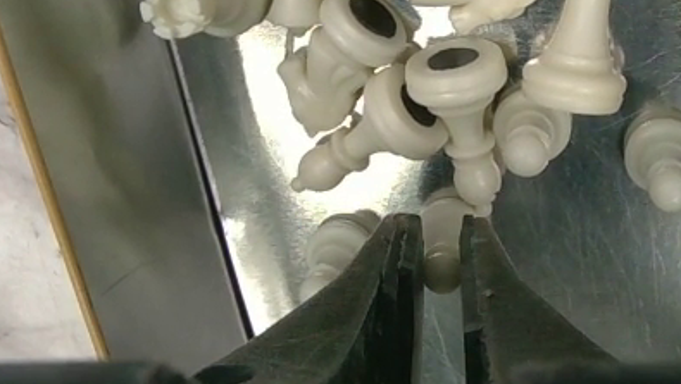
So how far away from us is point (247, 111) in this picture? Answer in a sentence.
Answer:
Relative to the camera, point (247, 111) sits at a depth of 16.8 cm.
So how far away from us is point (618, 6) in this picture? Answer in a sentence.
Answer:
Relative to the camera, point (618, 6) sits at a depth of 13.6 cm.
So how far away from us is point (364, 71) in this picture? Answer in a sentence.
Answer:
Relative to the camera, point (364, 71) sits at a depth of 14.6 cm.
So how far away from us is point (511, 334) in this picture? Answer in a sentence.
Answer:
Relative to the camera, point (511, 334) sits at a depth of 8.5 cm.
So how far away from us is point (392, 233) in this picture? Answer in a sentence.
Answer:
Relative to the camera, point (392, 233) sits at a depth of 13.1 cm.
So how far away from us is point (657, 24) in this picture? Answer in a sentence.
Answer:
Relative to the camera, point (657, 24) sits at a depth of 13.5 cm.
